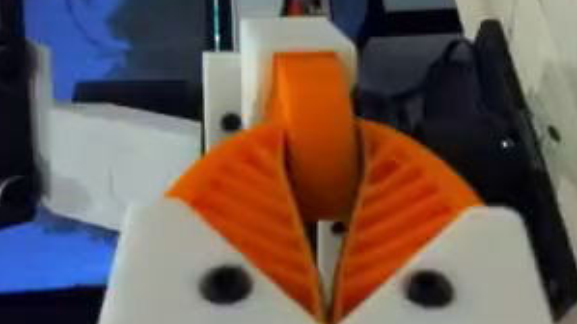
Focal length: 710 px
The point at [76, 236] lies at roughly 250.8cm from the camera.
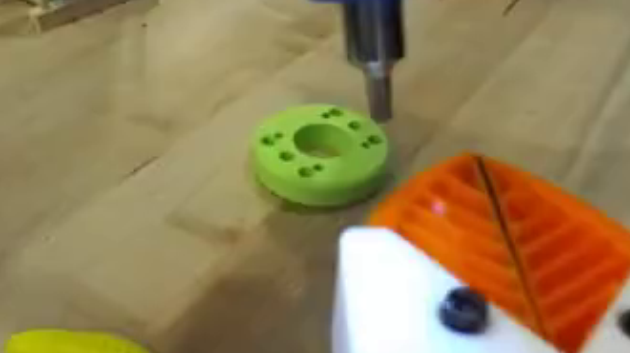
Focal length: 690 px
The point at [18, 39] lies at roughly 56.5cm from the camera.
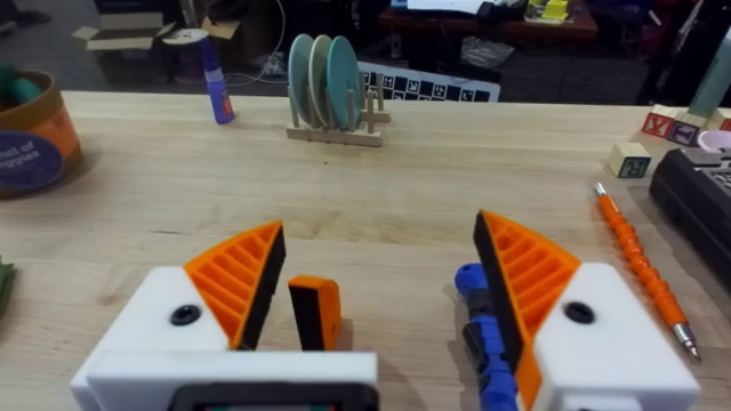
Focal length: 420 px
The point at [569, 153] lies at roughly 52.7cm from the camera.
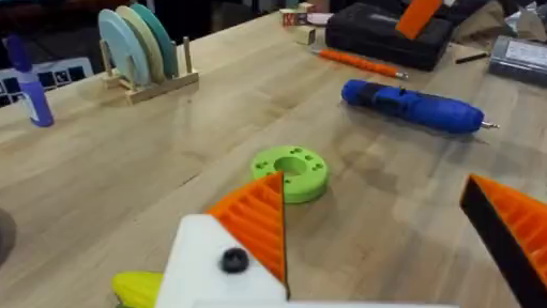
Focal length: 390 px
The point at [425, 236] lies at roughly 39.4cm from the camera.
